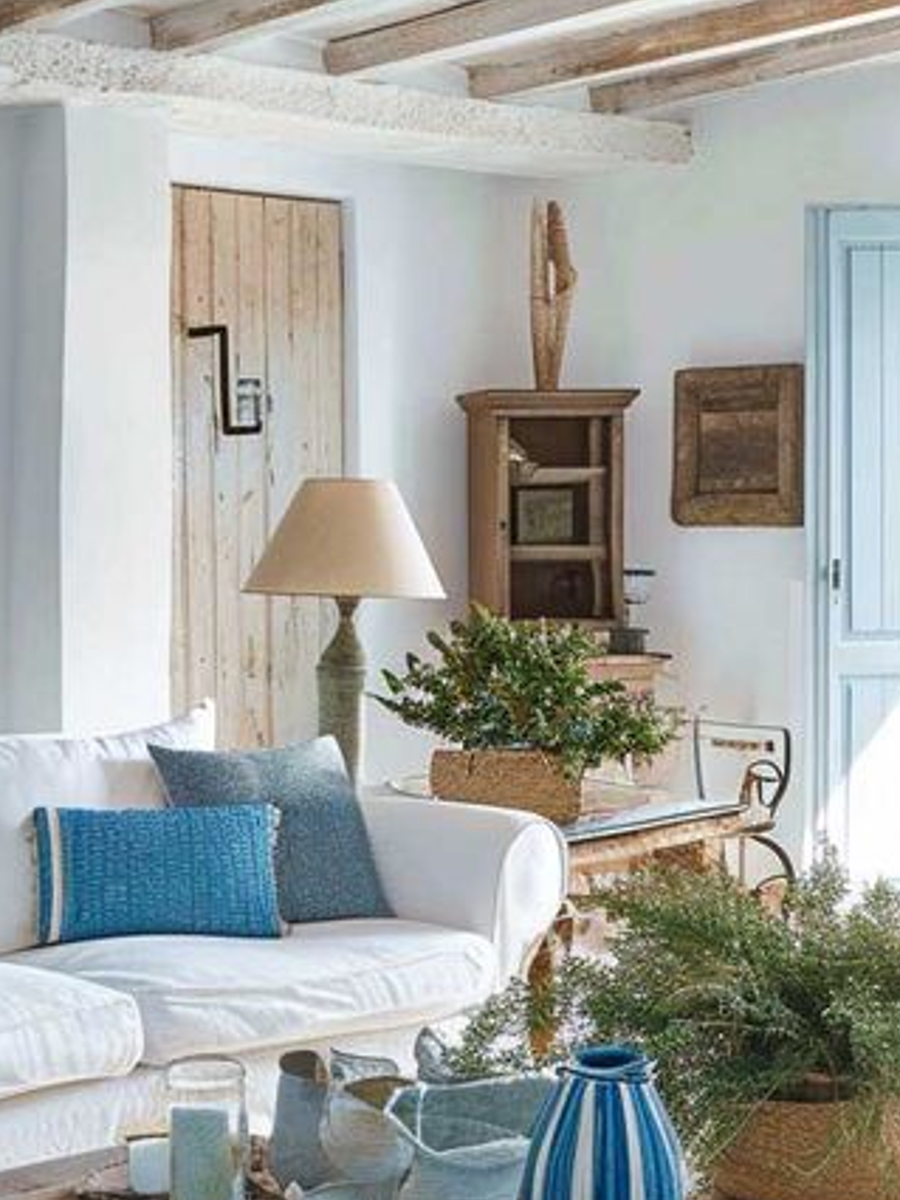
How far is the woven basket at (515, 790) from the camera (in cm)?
474.2
